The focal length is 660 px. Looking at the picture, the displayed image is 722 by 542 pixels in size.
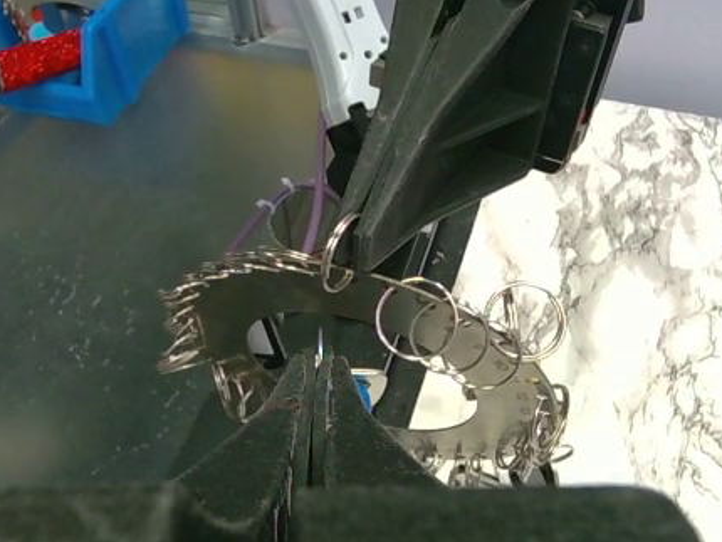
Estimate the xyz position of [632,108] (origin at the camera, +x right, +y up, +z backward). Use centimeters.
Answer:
(28.8, 17.3, -70.5)

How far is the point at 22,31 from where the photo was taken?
0.701 m

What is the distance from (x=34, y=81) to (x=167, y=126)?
13.6cm

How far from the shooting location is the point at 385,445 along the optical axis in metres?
0.093

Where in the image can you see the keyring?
(247, 309)

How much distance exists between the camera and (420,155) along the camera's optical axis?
0.174 metres

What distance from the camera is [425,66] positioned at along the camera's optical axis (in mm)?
176

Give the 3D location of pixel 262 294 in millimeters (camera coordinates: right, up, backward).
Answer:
(-29, -7, -197)

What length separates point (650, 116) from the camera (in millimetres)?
695

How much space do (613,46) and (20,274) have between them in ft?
1.838

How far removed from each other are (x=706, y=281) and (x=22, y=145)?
0.692 m

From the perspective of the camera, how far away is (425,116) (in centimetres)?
17.2

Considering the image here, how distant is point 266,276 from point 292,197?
0.454 meters

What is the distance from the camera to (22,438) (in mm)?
495

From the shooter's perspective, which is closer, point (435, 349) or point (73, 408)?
point (435, 349)

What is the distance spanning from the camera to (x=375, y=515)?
3.3 cm

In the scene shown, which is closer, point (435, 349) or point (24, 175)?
point (435, 349)

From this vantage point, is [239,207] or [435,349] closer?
[435,349]
